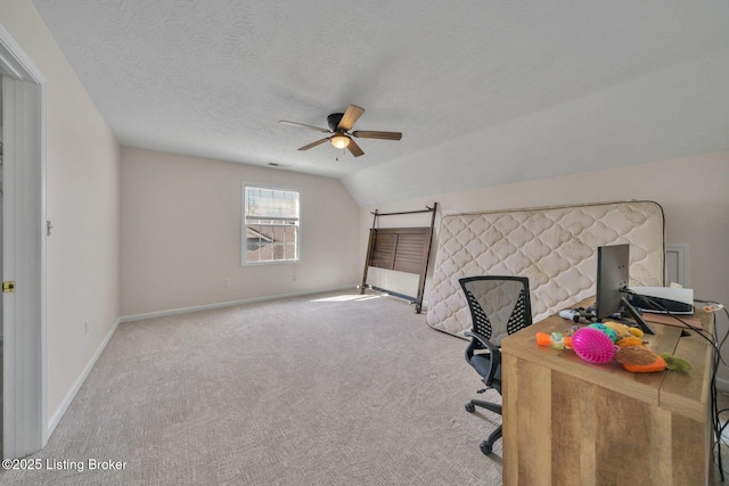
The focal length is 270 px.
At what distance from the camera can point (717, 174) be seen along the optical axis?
2285mm

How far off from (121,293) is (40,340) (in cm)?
275

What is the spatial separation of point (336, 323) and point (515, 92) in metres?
3.34

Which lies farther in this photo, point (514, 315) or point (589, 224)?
point (589, 224)

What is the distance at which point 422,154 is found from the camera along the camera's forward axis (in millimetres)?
3955

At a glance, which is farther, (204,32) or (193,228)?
(193,228)

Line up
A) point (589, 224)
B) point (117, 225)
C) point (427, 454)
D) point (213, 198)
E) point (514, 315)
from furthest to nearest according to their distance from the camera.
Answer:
point (213, 198) > point (117, 225) > point (589, 224) > point (514, 315) > point (427, 454)

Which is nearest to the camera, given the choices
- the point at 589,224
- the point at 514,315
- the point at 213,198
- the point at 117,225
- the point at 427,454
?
the point at 427,454

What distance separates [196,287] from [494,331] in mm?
4417

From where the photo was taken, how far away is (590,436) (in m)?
0.93

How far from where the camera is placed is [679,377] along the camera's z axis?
2.89ft

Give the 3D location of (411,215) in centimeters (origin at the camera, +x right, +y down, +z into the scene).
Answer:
(91, -53, 512)

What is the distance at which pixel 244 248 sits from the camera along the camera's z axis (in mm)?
4777

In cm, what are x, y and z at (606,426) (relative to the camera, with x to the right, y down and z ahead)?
(83, 63, 91)

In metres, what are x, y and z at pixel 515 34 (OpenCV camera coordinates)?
(0.94, -1.29, 1.65)

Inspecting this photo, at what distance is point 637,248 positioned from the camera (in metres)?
2.54

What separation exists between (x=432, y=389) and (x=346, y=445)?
894 mm

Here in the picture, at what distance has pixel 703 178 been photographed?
2.35 metres

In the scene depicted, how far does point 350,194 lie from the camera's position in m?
6.11

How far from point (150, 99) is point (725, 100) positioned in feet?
15.6

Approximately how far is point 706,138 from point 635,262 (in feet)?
3.78

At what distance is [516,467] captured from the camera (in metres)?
1.11

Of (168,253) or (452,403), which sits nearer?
(452,403)
